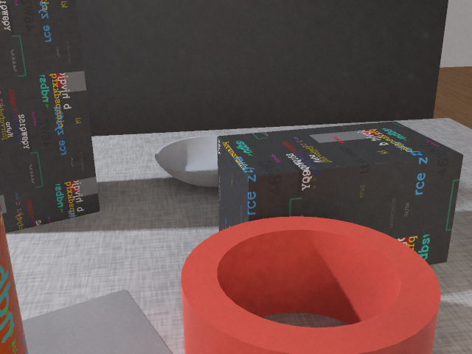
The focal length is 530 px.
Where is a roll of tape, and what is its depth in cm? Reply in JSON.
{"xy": [310, 282], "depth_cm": 26.9}
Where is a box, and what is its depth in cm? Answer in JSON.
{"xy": [344, 181], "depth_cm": 28.4}
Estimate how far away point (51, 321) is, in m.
0.271
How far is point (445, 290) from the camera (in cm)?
29.6
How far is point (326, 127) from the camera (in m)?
0.348
